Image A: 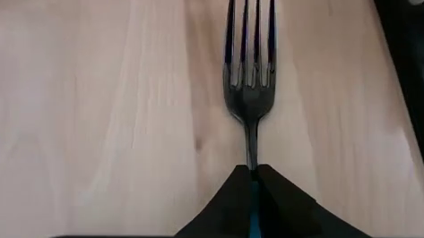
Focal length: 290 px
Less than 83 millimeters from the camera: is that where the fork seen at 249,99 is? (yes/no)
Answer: No
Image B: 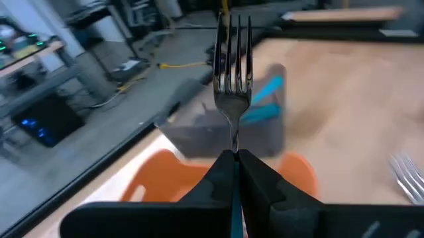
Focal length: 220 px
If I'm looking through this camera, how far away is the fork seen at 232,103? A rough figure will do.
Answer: About 117 millimeters
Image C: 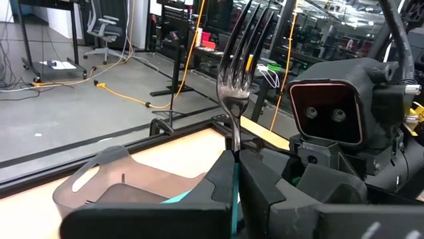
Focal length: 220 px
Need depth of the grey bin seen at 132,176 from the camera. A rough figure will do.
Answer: About 394 millimeters
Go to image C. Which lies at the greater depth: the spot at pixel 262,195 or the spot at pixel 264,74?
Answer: The spot at pixel 264,74
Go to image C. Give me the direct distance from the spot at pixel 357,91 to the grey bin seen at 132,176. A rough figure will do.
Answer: About 379 millimeters
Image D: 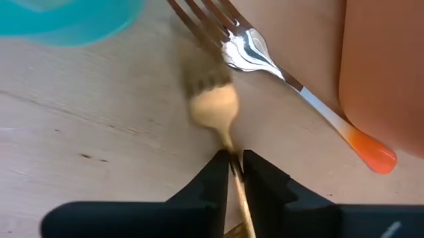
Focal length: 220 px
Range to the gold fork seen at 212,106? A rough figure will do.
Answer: About 98 millimeters
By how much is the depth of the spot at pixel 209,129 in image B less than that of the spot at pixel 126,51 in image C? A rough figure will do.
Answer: 3477 millimeters
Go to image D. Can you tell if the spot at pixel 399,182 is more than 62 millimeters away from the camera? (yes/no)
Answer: Yes
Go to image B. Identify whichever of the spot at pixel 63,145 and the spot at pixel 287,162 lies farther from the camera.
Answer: The spot at pixel 63,145
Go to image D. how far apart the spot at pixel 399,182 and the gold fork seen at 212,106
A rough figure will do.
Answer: About 149 millimeters
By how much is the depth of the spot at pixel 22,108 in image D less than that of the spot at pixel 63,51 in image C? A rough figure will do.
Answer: 3061 millimeters
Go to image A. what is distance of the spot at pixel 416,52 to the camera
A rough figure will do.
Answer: About 124 millimeters
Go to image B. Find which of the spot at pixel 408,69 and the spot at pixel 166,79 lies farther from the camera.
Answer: The spot at pixel 166,79
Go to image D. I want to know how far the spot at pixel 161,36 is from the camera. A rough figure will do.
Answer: About 87 millimeters
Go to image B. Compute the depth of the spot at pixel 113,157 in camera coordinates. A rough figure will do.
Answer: About 423 millimeters
